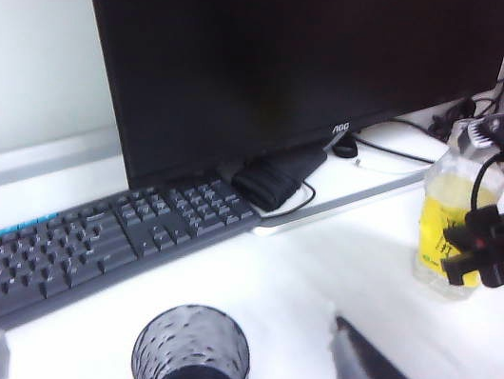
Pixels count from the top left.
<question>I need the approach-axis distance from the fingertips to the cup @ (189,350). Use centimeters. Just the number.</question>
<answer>16.3</answer>
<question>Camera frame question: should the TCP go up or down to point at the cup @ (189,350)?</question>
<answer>down</answer>
